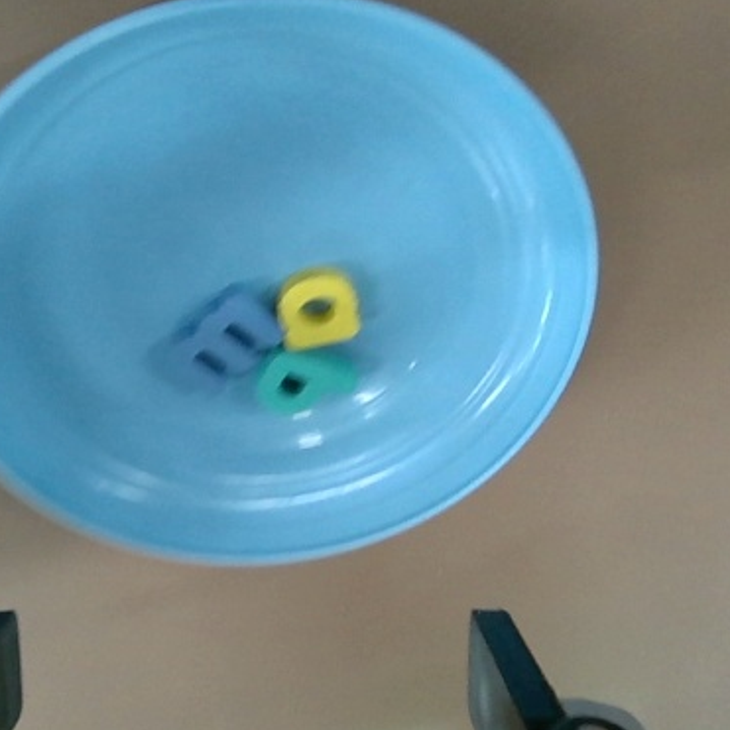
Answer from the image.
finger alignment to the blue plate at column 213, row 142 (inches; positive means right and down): [-0.5, -4.4]
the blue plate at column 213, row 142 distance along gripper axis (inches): 2.2
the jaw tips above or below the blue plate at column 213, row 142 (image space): below
